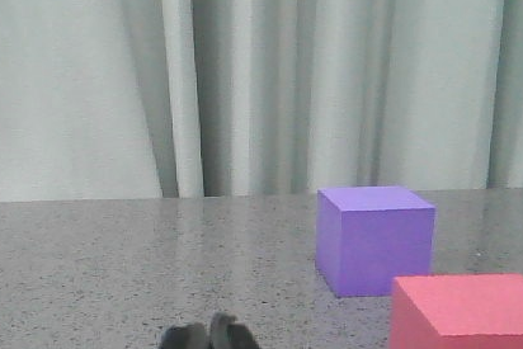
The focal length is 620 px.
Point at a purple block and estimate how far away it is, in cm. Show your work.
Pixel: (375, 230)
Endpoints: (316, 241), (432, 241)
Size in pixels = 432 - 316 = 116 px
Actual size ~ 8.1 cm
Distance from the camera = focal length * actual size / size in pixels = 620 * 8.1 / 116 = 43.3 cm
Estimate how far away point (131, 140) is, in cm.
64.7
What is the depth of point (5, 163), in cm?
65.3
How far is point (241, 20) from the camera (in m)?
0.610
